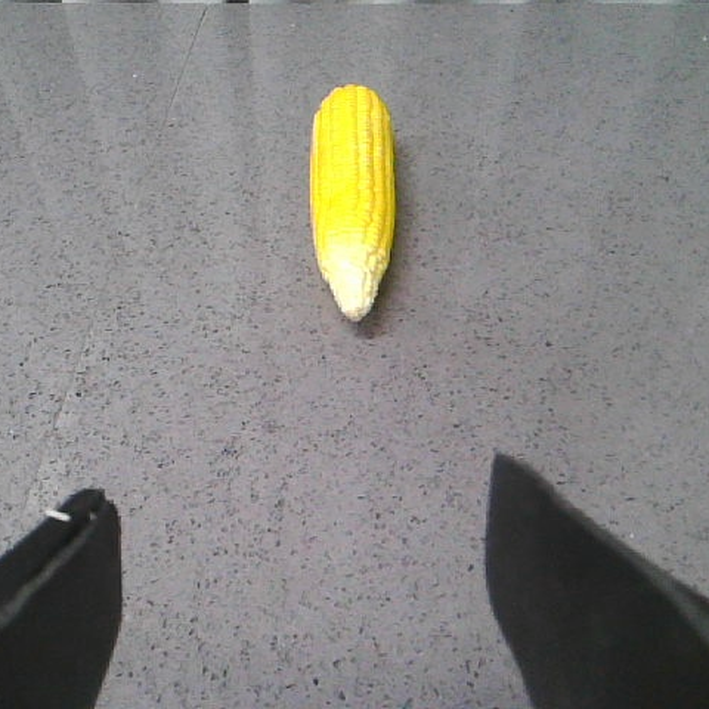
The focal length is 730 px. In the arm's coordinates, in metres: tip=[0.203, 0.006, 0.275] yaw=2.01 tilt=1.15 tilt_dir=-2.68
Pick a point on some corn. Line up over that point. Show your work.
Corn: at (352, 133)
Where the gripper would land: below the image
Offset right in the image ≈ 0.024 m
Offset up in the image ≈ 0.319 m
Image right, in the arm's axes = (cos(yaw), sin(yaw)) = (cos(2.01), sin(2.01)) = (-0.425, 0.905)
Image up, in the arm's axes = (-sin(yaw), cos(yaw)) = (-0.905, -0.425)
Move = offset right · image right + offset up · image up = 0.024 · (-0.425, 0.905) + 0.319 · (-0.905, -0.425) = (-0.299, -0.114) m
New position = tip + move = (0.203, 0.006) + (-0.299, -0.114) = (-0.096, -0.108) m
Distance to move = √((-0.299)² + (-0.114)²) = 0.320 m
Lined up already (within 0.02 m)? 0.320 ≥ 0.02, so no
